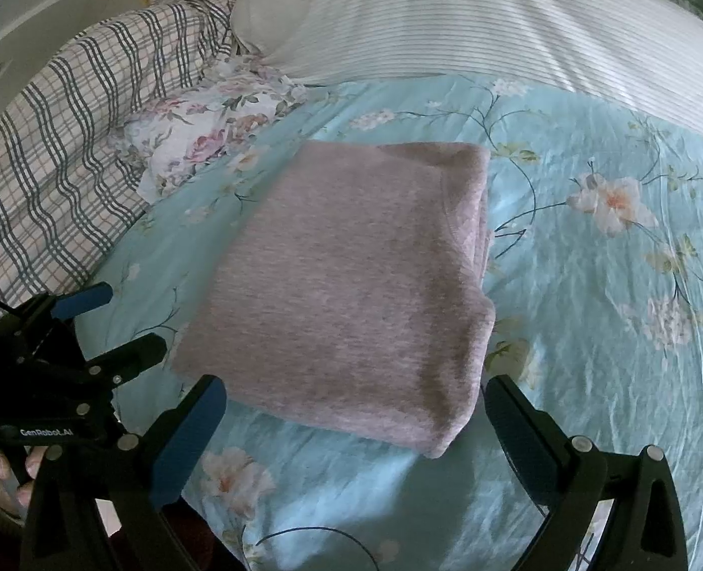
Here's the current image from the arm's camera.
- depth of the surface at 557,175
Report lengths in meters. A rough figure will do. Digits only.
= 0.28
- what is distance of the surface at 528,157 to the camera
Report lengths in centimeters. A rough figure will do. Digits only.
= 31
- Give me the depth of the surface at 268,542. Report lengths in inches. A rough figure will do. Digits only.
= 6
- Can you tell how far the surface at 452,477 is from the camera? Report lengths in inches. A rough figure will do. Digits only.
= 6
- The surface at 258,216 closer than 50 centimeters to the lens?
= Yep.
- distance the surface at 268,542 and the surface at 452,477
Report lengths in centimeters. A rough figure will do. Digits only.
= 13
